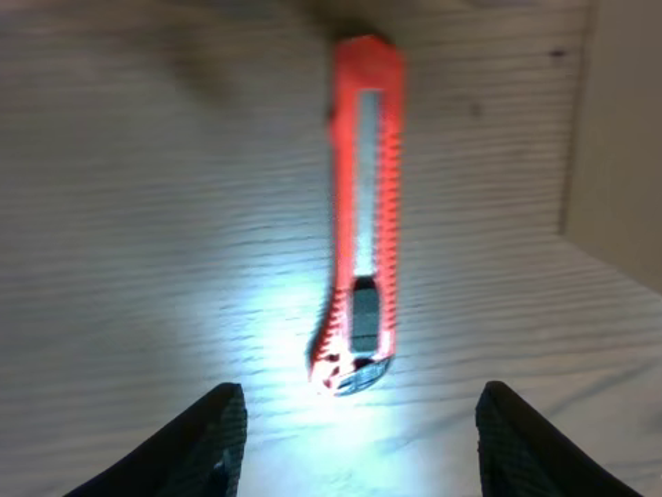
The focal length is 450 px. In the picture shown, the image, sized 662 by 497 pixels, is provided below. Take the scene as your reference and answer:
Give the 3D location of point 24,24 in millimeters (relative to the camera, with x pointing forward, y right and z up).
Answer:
(145, -96, 70)

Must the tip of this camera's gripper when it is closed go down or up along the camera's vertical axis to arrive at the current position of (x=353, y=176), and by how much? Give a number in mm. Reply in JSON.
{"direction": "up", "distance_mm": 62}

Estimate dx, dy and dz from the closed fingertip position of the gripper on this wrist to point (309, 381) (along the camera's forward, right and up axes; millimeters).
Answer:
(109, -14, -27)

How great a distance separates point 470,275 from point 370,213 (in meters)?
0.059

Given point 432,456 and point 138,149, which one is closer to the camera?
point 138,149

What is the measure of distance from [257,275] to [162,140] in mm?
62

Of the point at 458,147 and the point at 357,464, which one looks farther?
the point at 357,464

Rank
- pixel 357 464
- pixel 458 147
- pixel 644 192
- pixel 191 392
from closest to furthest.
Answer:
pixel 644 192
pixel 458 147
pixel 191 392
pixel 357 464

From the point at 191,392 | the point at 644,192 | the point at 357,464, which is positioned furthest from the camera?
the point at 357,464

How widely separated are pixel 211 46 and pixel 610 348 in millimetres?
235

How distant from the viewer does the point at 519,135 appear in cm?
17.9

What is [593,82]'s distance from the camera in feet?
0.538

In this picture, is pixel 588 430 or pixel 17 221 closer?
pixel 17 221

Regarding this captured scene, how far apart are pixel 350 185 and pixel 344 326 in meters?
0.059

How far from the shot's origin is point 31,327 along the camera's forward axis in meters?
0.179

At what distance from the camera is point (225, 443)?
91 mm

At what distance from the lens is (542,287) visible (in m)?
0.207

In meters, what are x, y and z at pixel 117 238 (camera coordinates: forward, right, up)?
(0.172, -0.080, 0.004)

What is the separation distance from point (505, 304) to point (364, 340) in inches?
2.82

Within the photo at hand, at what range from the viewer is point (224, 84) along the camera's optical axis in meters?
0.158

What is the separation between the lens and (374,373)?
199mm

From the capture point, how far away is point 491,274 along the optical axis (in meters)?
0.201

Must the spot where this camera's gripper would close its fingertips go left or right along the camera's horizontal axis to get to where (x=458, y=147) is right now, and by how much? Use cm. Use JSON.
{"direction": "right", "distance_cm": 4.7}

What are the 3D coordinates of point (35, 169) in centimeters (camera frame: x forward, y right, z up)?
(16.0, -10.2, 2.8)

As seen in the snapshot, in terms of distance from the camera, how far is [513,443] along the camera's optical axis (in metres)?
0.072

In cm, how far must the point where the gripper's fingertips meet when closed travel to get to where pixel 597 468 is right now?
4.8

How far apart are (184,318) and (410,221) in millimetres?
101
